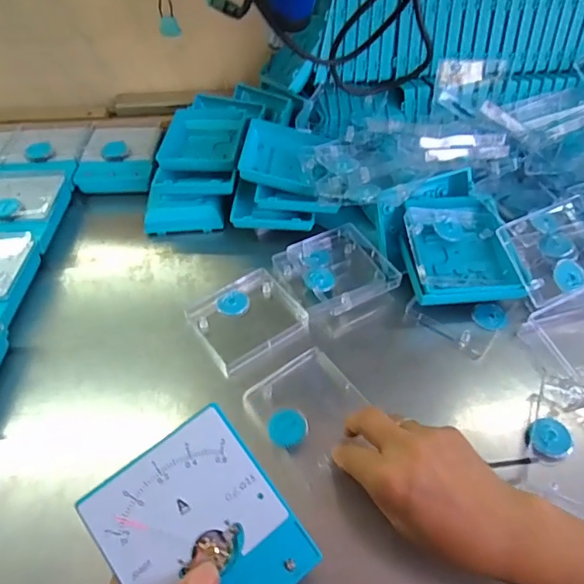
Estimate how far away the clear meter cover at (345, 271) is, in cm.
49.0
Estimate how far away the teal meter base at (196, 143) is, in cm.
58.1
